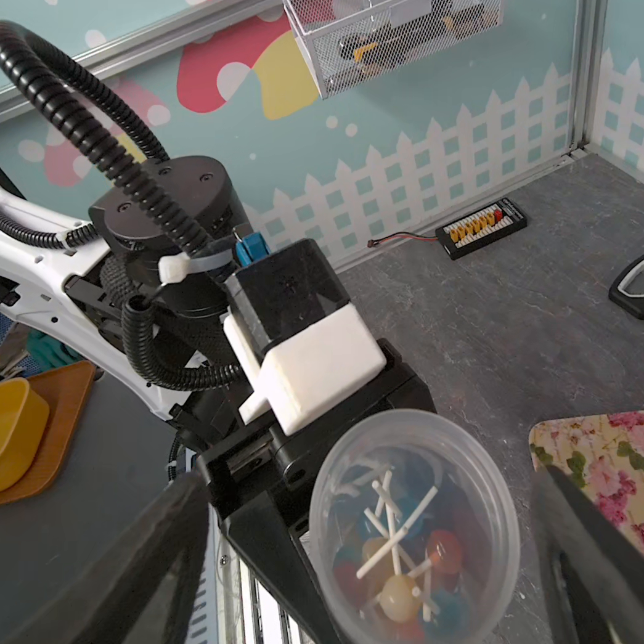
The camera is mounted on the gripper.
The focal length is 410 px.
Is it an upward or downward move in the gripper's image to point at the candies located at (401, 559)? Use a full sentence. In the camera picture, the vertical way to aim at the candies located at (401, 559) is down.
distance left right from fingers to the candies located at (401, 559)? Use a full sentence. Centering the tool tip on the candies located at (401, 559) calls for a sideways translation of 0.4 in to the right.
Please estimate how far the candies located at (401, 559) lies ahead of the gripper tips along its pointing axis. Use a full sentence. Depth-wise, along the approach, the candies located at (401, 559) lies in front of the fingers by 0.2 in.
